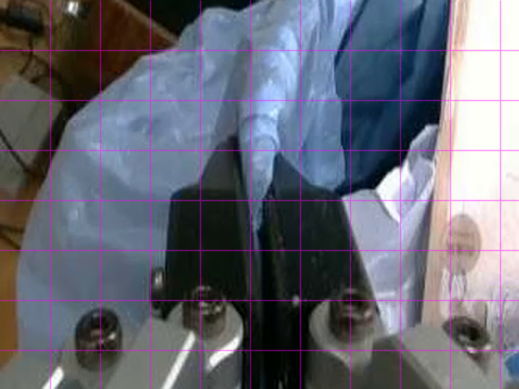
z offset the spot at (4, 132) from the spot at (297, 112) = 88.7 centimetres
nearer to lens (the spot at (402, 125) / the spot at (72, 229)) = the spot at (72, 229)
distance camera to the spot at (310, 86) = 15.7 centimetres
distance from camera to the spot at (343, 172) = 17.7 centimetres
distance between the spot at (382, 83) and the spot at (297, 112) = 4.3 centimetres
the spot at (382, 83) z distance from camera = 17.7 centimetres
